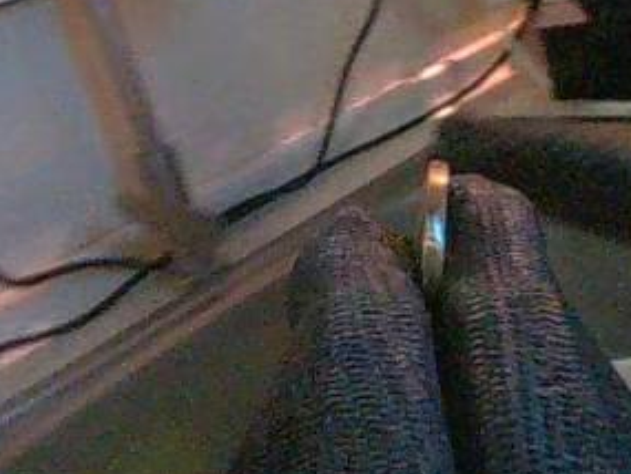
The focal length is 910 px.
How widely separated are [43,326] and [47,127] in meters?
0.123

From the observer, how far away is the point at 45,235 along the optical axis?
0.566 m

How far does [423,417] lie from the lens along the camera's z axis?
0.217 feet

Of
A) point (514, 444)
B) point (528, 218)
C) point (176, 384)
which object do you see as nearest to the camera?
point (514, 444)

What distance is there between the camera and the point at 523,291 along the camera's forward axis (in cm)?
7.8

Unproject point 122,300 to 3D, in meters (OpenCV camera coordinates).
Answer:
(-0.124, 0.041, 0.583)

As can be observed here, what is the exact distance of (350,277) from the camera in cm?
8.1

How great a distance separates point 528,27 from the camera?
67.1cm

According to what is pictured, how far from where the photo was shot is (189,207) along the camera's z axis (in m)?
0.534

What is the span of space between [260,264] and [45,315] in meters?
0.137

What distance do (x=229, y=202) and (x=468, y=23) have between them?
298mm

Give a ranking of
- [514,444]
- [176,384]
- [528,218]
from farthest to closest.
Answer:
1. [176,384]
2. [528,218]
3. [514,444]

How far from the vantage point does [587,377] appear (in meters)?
0.069

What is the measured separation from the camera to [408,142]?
71.1 cm

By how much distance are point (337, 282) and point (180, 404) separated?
1.536ft

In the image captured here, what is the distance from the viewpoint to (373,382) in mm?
67

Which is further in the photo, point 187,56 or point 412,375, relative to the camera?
point 187,56

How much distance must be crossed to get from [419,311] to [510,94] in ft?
2.256

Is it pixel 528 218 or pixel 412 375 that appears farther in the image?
pixel 528 218

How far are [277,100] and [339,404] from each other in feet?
2.053

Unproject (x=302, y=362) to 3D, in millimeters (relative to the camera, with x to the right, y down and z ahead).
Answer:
(-1, 10, 71)

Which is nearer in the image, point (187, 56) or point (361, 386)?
point (361, 386)

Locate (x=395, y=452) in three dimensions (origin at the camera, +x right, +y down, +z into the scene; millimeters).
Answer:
(6, 15, 62)
